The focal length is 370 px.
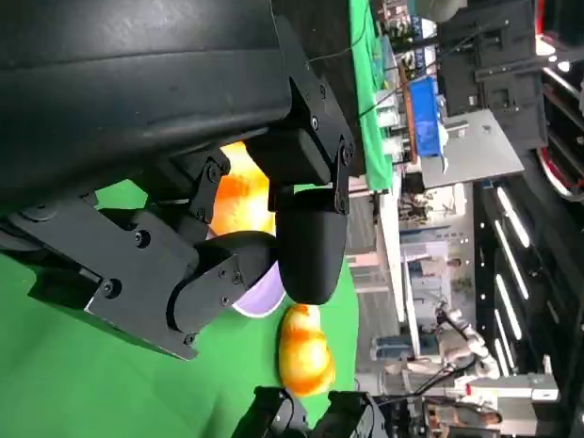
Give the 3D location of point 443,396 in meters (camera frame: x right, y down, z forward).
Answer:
(1.025, 1.206, 2.477)

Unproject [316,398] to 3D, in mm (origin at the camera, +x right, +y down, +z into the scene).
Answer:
(32, 234, 477)

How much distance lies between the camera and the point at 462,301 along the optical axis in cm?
496.8

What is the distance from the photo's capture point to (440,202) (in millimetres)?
5061

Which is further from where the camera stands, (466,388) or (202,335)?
(466,388)

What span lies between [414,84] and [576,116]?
12.165 ft

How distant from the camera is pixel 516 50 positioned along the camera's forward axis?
2.122m

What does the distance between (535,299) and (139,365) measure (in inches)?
218.60

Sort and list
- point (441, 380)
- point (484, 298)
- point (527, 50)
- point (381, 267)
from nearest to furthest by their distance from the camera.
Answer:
point (381, 267) → point (527, 50) → point (441, 380) → point (484, 298)

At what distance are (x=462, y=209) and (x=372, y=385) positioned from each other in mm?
3173

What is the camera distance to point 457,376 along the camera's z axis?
7.605ft

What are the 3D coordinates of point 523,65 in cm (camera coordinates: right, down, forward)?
(134.2, -89.6, 210.4)

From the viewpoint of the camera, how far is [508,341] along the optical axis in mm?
4828

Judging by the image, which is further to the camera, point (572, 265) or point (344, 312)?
point (572, 265)

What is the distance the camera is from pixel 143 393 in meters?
0.206

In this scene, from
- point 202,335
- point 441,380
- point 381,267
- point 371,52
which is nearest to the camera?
point 202,335

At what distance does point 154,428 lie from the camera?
20.9 cm

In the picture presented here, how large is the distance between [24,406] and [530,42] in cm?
268.6

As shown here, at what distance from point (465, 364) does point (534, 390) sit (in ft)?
1.292

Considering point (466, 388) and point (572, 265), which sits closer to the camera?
point (466, 388)

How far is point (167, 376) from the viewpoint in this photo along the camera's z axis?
226 millimetres

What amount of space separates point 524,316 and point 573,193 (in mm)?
1727

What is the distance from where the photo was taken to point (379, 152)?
108.7 centimetres
